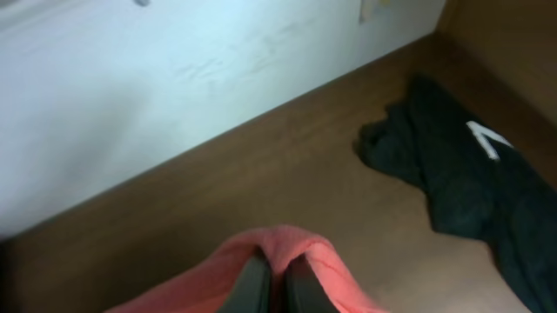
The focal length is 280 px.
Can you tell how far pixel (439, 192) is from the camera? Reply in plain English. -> 50.4 cm or so.
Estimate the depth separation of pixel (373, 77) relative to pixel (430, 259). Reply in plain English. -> Depth difference is 18.8 cm.
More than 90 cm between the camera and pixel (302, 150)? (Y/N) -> N
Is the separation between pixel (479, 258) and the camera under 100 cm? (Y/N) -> Y
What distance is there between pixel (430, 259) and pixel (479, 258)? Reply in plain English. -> They're about 7.6 cm apart.
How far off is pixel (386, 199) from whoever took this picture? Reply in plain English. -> 52.6 cm from the camera.
